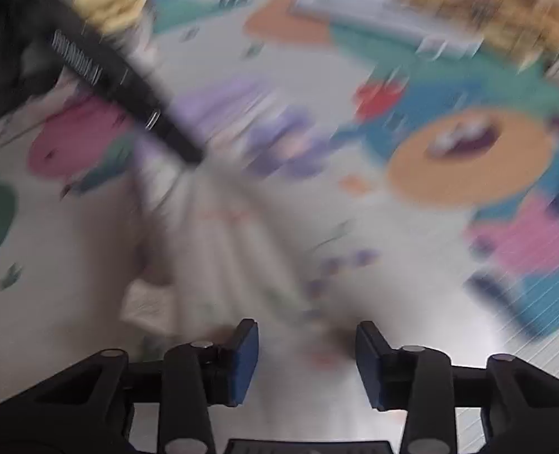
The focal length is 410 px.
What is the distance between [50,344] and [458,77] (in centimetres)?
42.1

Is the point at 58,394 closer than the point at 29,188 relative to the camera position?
Yes

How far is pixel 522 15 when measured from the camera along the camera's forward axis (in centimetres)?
42.8

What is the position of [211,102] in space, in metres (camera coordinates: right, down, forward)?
(-0.067, -0.121, 0.385)

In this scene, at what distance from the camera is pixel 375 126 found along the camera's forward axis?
1.080 feet

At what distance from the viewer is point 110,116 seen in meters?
0.40

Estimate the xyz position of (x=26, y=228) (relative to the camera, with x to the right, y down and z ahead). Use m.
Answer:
(-0.223, 0.001, 0.314)

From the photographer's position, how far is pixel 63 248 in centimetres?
29.3

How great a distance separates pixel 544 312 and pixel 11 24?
349 mm

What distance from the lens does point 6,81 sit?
18.6 centimetres

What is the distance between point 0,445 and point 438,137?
0.33m

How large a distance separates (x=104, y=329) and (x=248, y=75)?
0.29 metres

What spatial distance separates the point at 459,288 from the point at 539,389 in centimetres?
17.0

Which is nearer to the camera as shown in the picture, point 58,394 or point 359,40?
point 58,394

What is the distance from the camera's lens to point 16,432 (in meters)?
0.05

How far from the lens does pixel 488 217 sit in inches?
10.07

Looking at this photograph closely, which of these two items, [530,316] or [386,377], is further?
[530,316]

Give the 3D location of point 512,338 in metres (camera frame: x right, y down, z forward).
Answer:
(0.133, 0.064, 0.203)

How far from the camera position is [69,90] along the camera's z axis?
17.47 inches

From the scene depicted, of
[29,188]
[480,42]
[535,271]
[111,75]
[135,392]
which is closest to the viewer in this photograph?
[135,392]

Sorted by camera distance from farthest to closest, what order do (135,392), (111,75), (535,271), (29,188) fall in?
(29,188) → (535,271) → (111,75) → (135,392)

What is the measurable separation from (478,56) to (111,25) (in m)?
0.41

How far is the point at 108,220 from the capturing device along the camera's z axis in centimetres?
30.4
